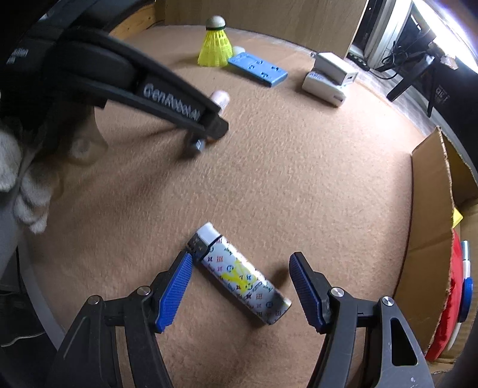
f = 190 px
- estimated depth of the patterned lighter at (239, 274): 0.111 m
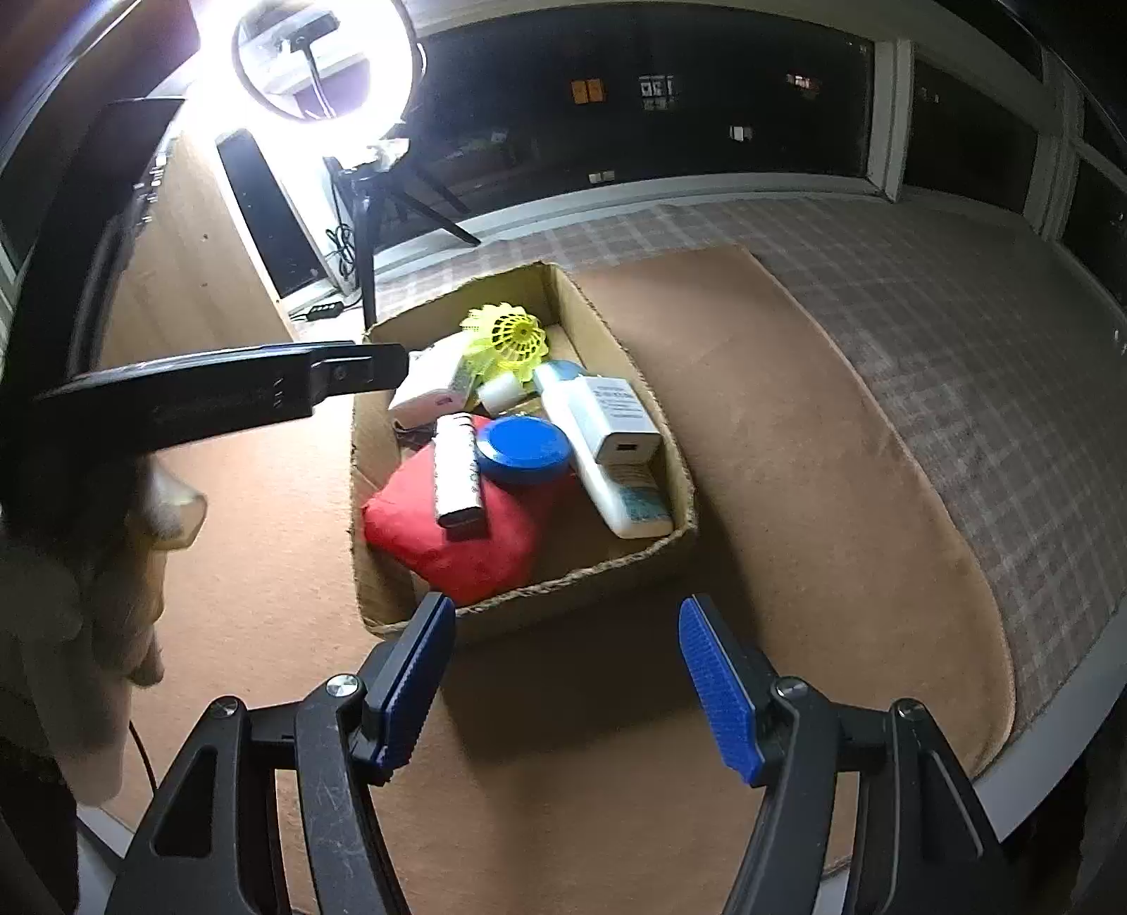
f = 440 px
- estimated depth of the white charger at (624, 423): 0.214 m
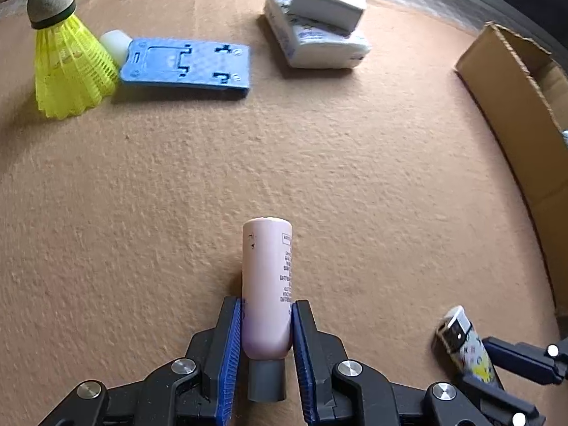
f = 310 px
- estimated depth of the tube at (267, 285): 0.117 m
